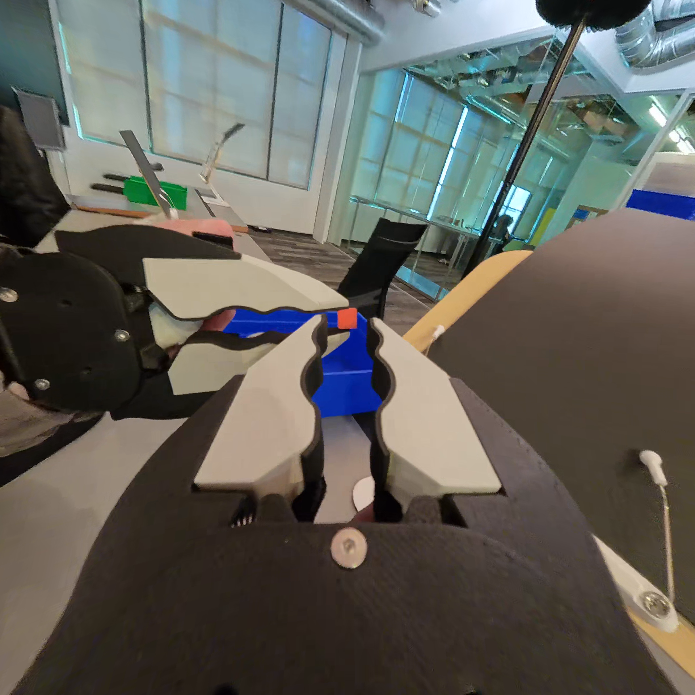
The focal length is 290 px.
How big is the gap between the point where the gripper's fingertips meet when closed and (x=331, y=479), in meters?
0.30

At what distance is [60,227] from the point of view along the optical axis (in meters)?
1.09

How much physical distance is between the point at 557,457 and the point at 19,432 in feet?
1.27

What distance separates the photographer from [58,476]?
31.4cm

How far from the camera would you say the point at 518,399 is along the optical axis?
263 mm

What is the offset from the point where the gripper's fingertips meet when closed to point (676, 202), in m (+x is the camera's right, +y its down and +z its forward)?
(1.155, -0.496, 0.872)

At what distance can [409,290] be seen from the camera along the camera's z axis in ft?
12.95

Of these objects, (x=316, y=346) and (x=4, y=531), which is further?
(x=4, y=531)

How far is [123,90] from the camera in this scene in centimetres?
344.9

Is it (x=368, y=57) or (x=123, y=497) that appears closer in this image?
(x=123, y=497)

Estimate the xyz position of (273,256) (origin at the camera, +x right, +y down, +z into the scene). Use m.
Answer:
(-0.972, -1.190, 3.811)

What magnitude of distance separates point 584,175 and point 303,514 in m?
6.16

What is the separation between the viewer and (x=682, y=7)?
6.721ft

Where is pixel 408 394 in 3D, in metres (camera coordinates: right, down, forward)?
(0.018, 0.014, 0.087)

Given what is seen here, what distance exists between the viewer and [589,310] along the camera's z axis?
0.28 m

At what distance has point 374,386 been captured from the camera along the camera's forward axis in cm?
11.1

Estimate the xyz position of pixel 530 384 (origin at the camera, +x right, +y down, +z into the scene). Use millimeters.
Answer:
(167, 34, 266)

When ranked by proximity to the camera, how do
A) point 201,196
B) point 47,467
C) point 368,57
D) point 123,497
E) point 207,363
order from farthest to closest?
point 368,57 → point 201,196 → point 47,467 → point 207,363 → point 123,497

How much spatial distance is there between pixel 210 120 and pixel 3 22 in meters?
2.16

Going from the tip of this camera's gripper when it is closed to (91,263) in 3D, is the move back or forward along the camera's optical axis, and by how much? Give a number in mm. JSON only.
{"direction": "back", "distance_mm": 31}

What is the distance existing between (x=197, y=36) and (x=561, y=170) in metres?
5.46

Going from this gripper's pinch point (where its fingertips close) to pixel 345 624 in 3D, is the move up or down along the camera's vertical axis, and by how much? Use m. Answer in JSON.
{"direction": "down", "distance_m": 0.054}

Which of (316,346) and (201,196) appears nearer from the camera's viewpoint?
(316,346)

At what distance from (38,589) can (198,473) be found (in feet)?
1.07

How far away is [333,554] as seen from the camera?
0.163 ft

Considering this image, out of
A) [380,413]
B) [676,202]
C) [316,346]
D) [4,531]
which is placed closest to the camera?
[380,413]

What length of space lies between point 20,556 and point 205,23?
5366 millimetres
